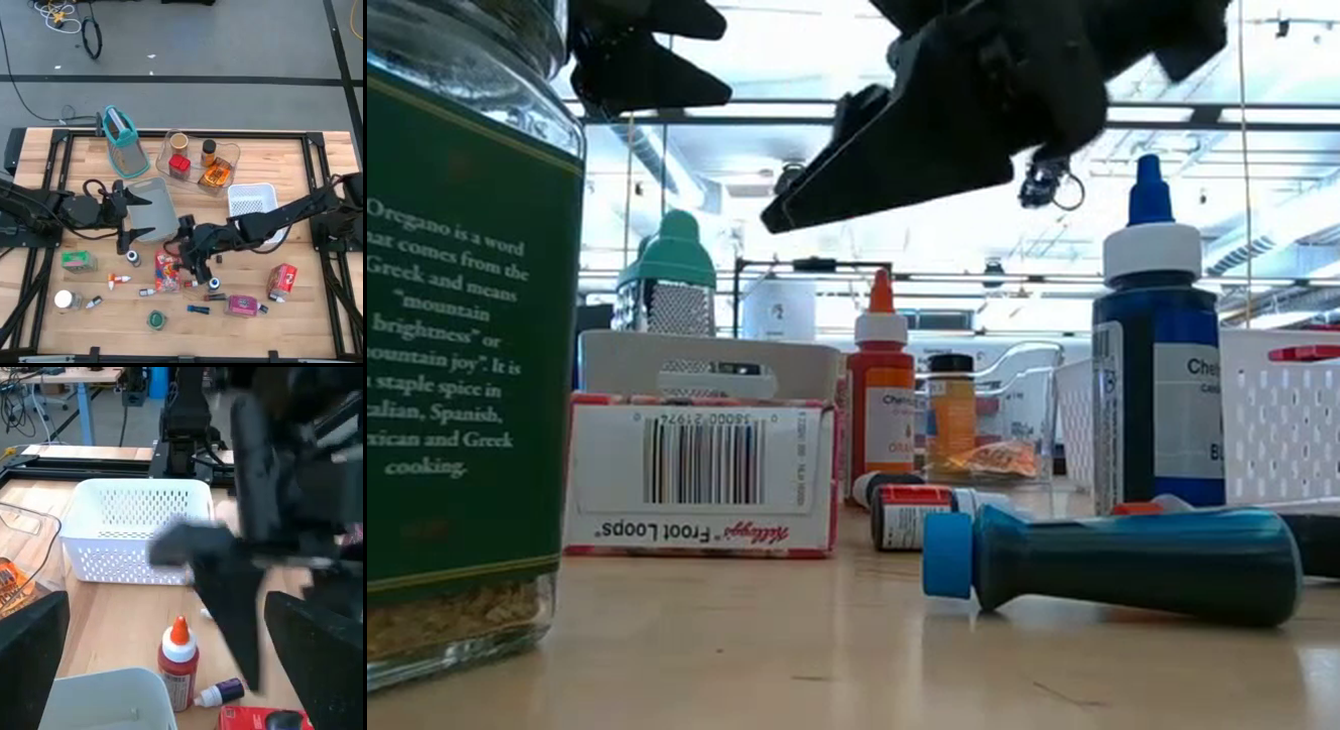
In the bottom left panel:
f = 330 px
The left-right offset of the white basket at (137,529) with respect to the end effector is 15 mm to the left.
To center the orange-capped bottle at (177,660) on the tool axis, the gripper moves 20 mm to the right and 116 mm down.
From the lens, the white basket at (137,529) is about 540 mm away.
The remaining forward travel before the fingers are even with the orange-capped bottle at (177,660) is 119 mm.
